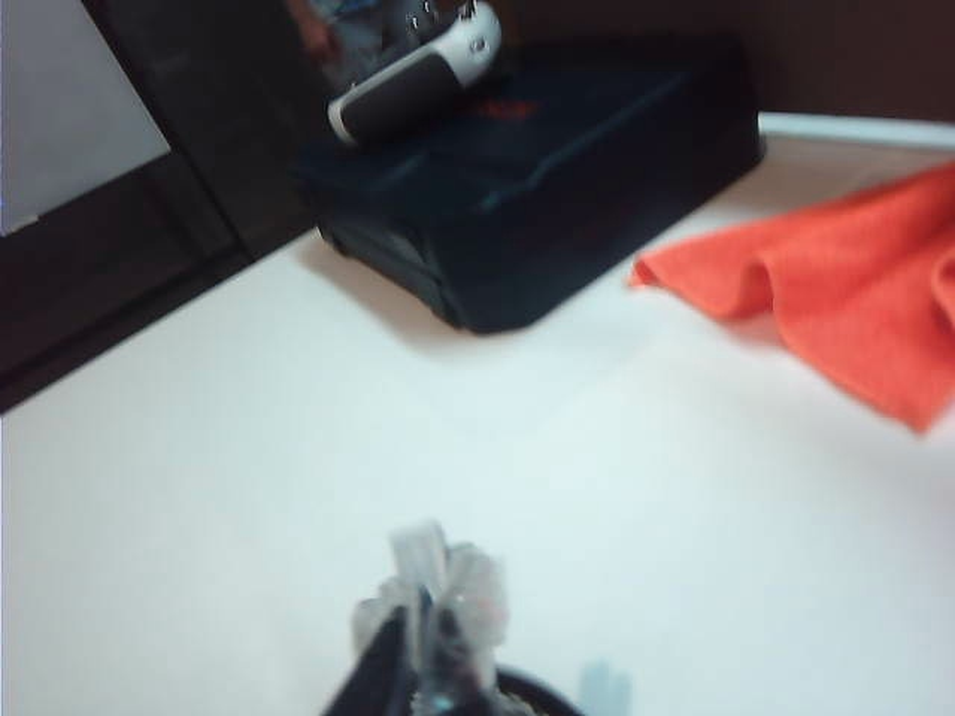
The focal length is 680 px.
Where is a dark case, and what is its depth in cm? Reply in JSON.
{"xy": [542, 179], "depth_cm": 41.3}
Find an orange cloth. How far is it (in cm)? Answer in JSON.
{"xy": [854, 272], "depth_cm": 34.3}
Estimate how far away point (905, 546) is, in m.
0.246
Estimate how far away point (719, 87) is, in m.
0.461
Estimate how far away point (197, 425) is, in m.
0.518
